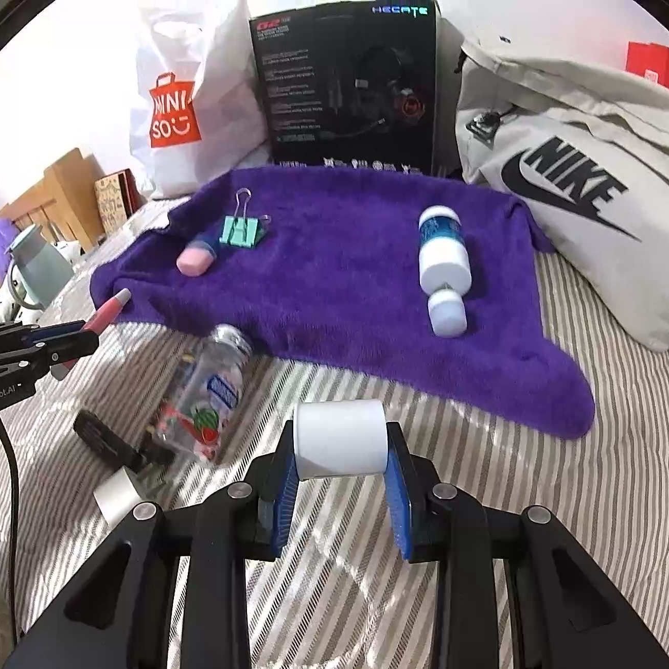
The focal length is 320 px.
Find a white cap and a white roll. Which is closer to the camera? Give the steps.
White cap: pixel (445, 307), depth ≈ 18.4 cm
White roll: pixel (337, 437), depth ≈ 10.3 cm
Comparison: 10.3 < 18.4
Answer: white roll
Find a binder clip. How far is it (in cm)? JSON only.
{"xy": [240, 231], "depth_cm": 27.0}
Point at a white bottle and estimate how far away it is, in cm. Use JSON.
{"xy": [443, 254], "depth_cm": 19.4}
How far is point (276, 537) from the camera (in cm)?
6.4
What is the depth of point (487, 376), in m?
0.147
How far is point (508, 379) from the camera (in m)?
0.142
